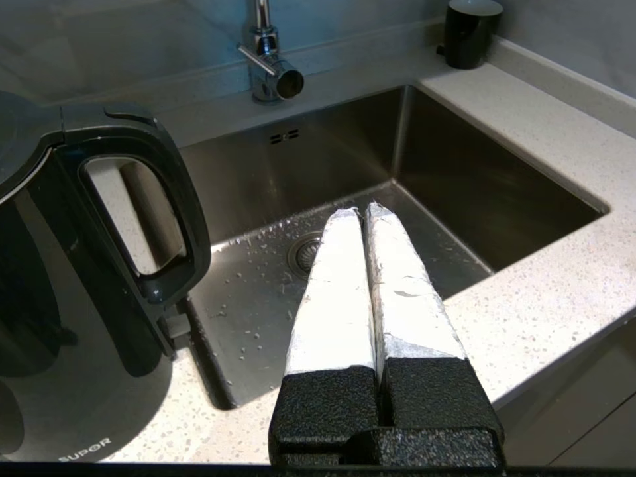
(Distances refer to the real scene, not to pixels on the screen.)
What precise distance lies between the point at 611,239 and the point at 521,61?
15.72 inches

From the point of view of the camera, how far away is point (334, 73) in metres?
0.75

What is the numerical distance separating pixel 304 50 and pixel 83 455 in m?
0.65

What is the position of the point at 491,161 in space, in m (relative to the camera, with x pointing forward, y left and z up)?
(0.660, -0.267, 0.118)

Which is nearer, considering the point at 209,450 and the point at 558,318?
the point at 209,450

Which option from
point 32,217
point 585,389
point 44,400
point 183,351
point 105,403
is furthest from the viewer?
point 585,389

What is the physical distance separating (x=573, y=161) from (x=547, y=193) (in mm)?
53

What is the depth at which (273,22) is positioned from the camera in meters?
0.67

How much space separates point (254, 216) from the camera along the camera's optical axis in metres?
0.76

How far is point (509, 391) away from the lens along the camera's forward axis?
36.0cm

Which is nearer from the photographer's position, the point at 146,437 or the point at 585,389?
the point at 146,437

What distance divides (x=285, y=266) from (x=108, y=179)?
12.28 inches

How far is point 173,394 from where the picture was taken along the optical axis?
35.8 centimetres

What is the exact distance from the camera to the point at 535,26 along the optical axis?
70.3cm

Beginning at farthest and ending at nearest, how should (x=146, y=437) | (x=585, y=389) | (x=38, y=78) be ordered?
1. (x=585, y=389)
2. (x=38, y=78)
3. (x=146, y=437)

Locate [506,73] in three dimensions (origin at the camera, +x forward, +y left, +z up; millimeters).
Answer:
(757, -333, 292)

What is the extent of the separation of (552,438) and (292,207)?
64.3cm

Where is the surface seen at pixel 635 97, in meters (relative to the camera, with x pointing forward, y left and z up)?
(0.610, -0.457, 0.203)

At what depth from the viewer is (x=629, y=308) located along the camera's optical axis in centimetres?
41.4

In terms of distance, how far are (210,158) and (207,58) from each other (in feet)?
0.50

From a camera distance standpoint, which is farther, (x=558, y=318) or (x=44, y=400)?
(x=558, y=318)

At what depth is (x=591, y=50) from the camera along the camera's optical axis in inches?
25.16

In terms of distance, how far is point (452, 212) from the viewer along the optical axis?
77.2 centimetres
